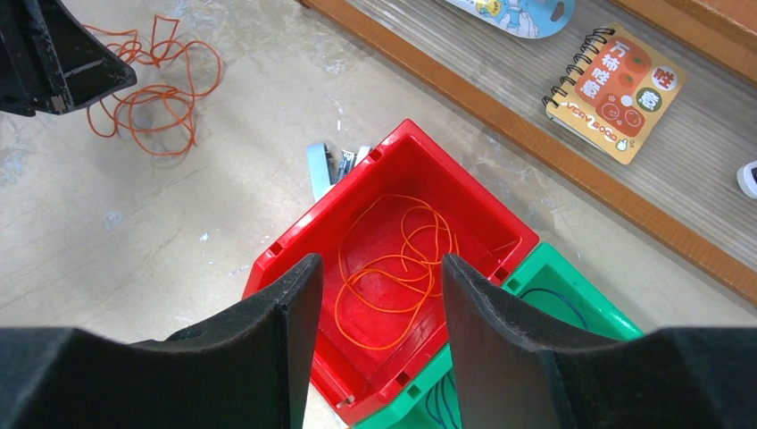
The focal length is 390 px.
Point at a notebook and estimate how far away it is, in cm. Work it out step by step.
Position in the image: (615, 89)
Edge pixels: (573, 63), (656, 122)
Apparent size = √((656 - 573)² + (122 - 63)²) = 102 px
Physical size ≈ 8.3 cm
Distance from the camera = focal length × physical size / apparent size = 390 × 8.3 / 102 = 31.7 cm
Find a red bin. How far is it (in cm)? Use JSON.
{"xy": [330, 200], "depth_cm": 25.4}
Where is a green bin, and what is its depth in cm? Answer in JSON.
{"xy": [571, 277], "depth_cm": 24.1}
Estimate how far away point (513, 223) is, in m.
0.249
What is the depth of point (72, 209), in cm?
33.9
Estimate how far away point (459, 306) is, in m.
0.114
